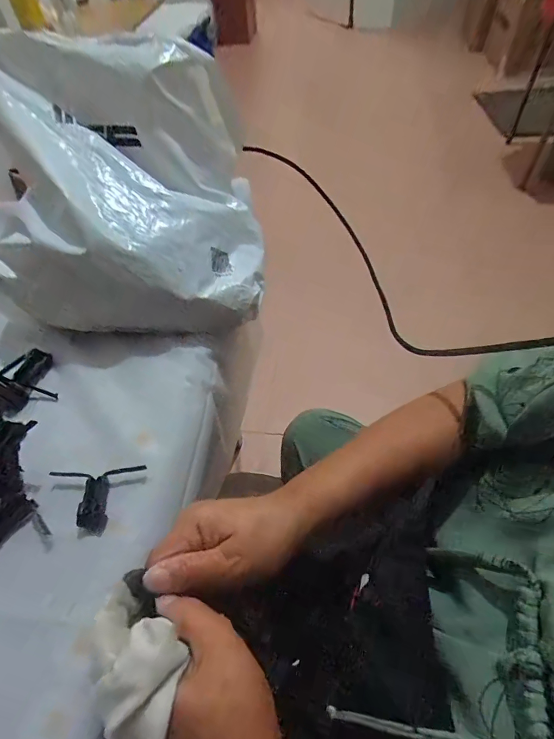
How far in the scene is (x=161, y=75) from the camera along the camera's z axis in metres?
0.457

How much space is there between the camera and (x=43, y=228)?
41.1cm

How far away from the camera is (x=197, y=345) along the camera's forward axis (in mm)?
448

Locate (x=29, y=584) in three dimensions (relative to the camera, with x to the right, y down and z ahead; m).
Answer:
(-0.198, 0.174, 0.297)

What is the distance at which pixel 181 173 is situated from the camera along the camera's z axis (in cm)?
48.5

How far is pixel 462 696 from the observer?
0.582ft

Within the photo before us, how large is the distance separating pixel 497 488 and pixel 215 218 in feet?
1.275

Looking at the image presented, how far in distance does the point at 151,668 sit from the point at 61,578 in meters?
0.169

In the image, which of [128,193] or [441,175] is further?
[441,175]

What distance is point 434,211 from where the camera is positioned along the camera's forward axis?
2.771ft

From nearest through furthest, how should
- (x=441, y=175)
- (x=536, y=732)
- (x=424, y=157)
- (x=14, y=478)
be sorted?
(x=536, y=732) → (x=14, y=478) → (x=424, y=157) → (x=441, y=175)

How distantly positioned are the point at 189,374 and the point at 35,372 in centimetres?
16.7

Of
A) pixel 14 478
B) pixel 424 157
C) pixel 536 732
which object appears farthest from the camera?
pixel 424 157

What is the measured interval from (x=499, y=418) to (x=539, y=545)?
100mm

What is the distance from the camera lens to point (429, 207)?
83.1 cm

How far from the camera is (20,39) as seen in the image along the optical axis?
0.448m

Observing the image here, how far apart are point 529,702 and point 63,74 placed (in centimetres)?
63.2

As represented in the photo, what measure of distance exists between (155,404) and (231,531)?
192mm

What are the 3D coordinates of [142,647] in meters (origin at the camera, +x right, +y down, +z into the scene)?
(-0.066, 0.137, 0.178)

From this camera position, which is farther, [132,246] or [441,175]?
[441,175]

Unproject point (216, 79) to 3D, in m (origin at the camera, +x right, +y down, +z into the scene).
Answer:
(-0.070, -0.322, 0.502)

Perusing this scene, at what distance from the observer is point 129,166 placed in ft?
1.495

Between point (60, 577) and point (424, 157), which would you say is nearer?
point (60, 577)
